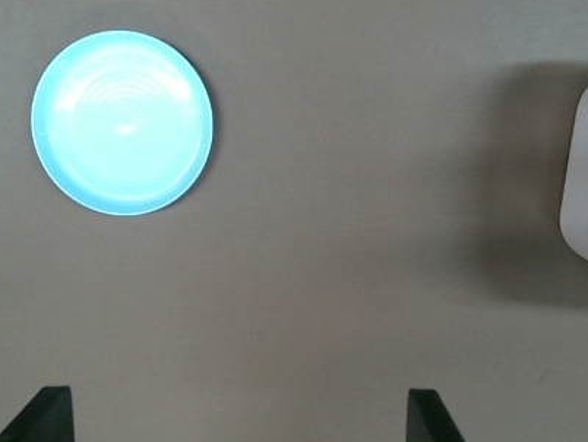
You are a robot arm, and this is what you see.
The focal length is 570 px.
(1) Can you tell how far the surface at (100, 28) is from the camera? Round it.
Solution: 57 centimetres
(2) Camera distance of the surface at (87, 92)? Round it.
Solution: 57 centimetres
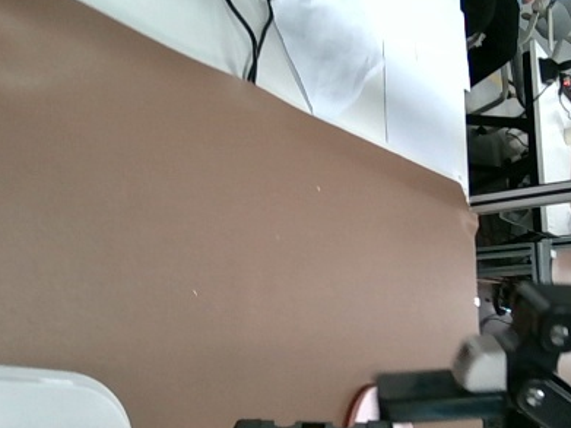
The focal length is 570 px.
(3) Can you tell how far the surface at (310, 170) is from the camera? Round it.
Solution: 86 centimetres
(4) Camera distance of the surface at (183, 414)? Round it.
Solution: 63 centimetres
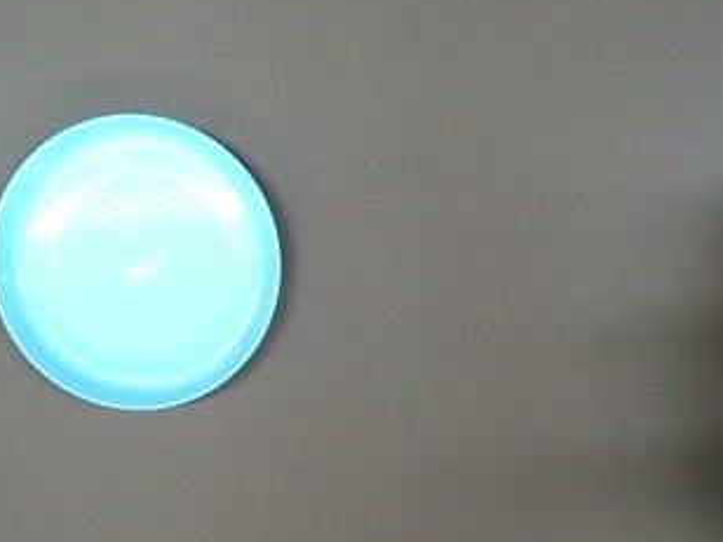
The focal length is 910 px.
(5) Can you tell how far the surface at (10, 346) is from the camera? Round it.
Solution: 60 centimetres
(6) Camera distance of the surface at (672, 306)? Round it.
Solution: 59 centimetres
